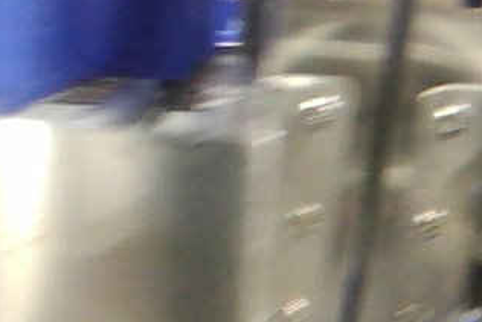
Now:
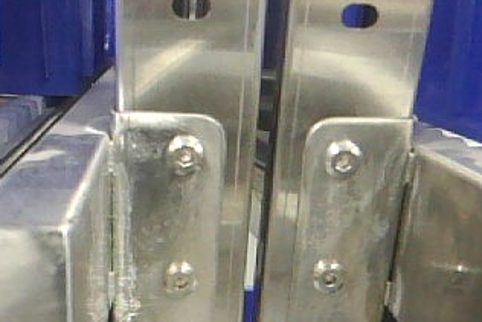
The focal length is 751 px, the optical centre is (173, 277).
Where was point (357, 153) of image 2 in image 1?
[463, 116]
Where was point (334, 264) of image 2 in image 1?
[434, 214]
